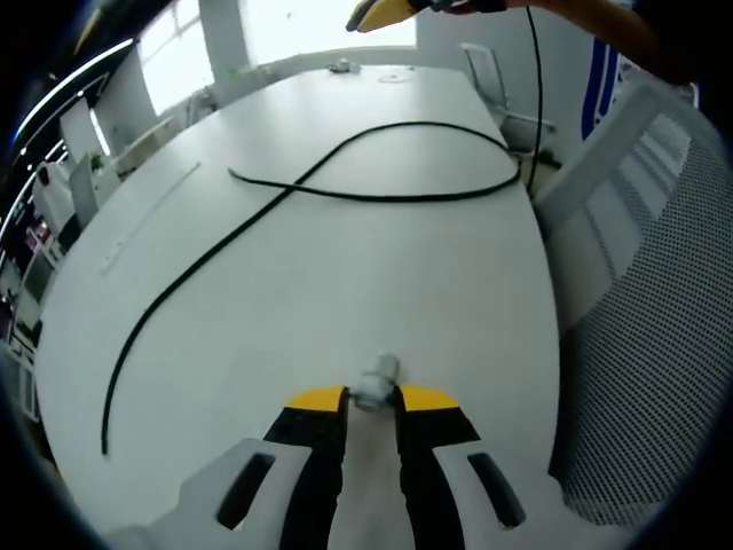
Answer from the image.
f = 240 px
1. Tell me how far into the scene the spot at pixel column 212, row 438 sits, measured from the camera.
Approximately 10.7 centimetres.
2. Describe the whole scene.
A wide-angle view looks along a long white table in a bright room with windows at the far end. A black cable loops and crosses over itself on the table, and a gripper with yellow tips holds a small grey part in the foreground. A mesh-backed chair stands on the right, and part of someone's arm and a gloved hand show at the top.
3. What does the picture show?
A gripper with yellow-tipped jaws holds a small grey part over a white table with a black cable lying on it.
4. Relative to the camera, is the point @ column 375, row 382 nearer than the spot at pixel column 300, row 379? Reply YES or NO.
YES.
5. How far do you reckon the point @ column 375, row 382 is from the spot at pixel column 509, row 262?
Approximately 14.4 centimetres.
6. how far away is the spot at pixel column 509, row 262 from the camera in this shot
Approximately 17.6 centimetres.
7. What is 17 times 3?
51
